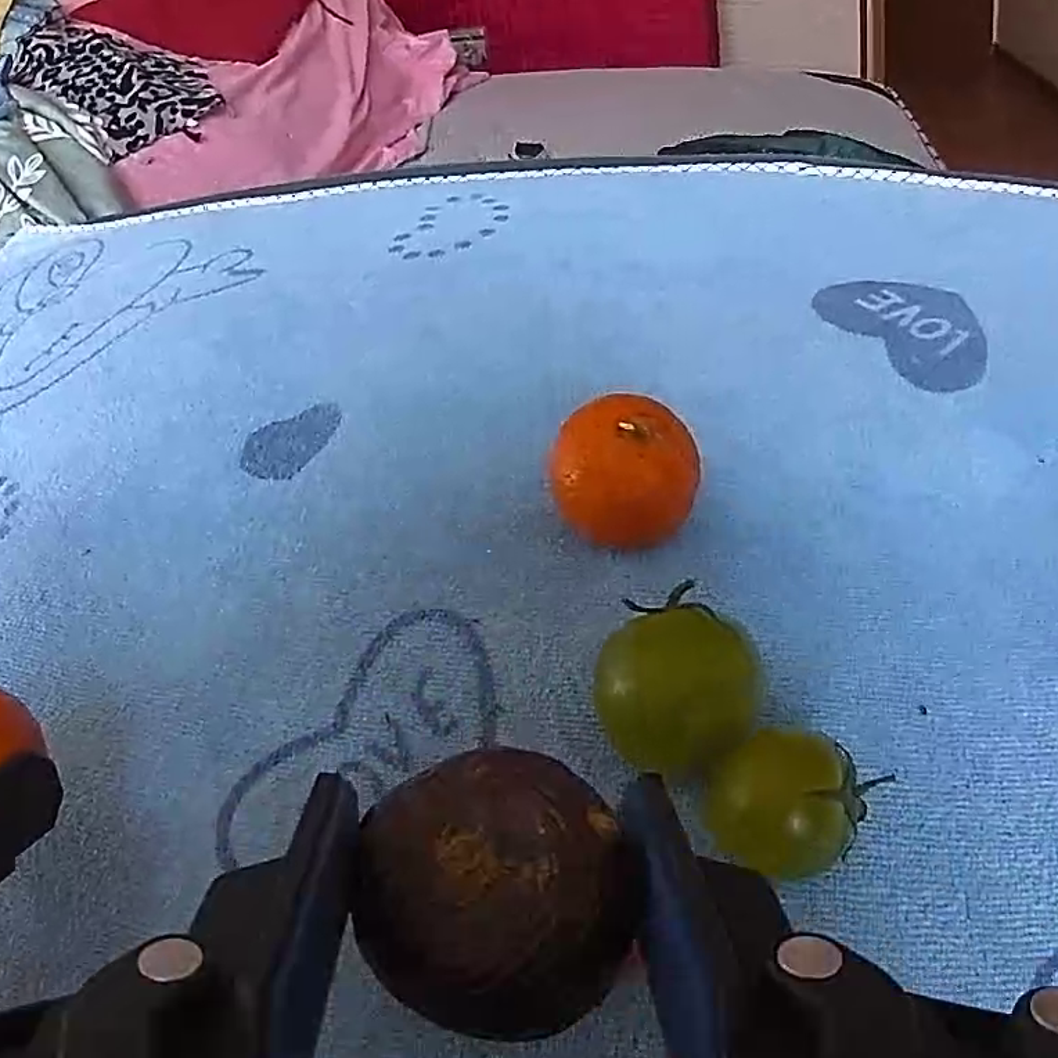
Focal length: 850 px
Prompt: Which has the lower depth value, the dark brown round fruit or the orange near 626,456? Answer in a sentence.
Response: The nearer to the camera, of the dark brown round fruit and the orange near 626,456, is the dark brown round fruit.

Prompt: How wide must the gripper open to fit around the orange near 626,456? Roughly is fine. Answer in a sentence.
Response: In reality, the orange near 626,456 is 4 cm wide.

Prompt: What's the spatial distance between the green tomato near 680,675 and the dark brown round fruit near 503,888? Roughly is fine. Answer in a sentence.
Response: A string stretched from the green tomato near 680,675 to the dark brown round fruit near 503,888 would measure 8 cm.

